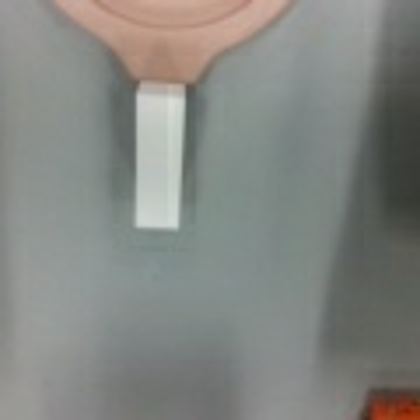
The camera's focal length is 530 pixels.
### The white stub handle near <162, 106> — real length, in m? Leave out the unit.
0.06

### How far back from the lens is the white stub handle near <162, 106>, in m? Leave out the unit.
0.21

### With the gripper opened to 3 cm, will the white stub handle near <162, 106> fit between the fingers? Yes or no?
Yes

